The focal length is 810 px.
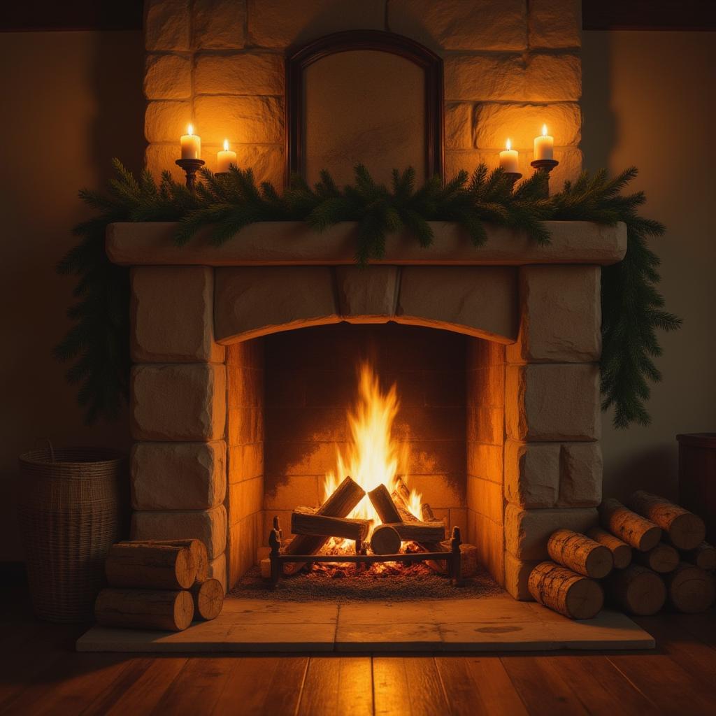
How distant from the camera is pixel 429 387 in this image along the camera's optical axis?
3.70 metres

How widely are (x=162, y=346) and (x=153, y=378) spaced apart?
0.12m

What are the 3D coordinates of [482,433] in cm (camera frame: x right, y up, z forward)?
(53, -32, 341)

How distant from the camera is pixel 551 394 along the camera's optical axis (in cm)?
292

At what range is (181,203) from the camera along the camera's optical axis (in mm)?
2846

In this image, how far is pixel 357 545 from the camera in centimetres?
319

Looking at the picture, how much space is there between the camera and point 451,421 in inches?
145

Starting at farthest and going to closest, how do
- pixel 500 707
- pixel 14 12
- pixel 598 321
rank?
pixel 14 12, pixel 598 321, pixel 500 707

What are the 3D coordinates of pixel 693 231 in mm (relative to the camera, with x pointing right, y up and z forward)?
(1478, 555, 3562)

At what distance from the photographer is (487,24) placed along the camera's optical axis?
10.6ft

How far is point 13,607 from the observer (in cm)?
306

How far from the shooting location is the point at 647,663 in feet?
7.73

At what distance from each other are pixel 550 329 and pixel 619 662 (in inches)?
44.5

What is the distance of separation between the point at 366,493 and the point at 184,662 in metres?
1.27

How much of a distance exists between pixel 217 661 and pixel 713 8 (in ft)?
11.0

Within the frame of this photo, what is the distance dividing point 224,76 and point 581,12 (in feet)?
4.92

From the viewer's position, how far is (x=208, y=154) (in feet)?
10.5

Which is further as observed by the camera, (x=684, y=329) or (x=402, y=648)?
(x=684, y=329)

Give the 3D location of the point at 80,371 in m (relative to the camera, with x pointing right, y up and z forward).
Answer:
(-1.01, -0.05, 2.94)

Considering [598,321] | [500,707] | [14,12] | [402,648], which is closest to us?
[500,707]

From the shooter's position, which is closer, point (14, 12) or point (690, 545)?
point (690, 545)

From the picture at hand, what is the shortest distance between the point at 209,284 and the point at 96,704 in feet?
4.68
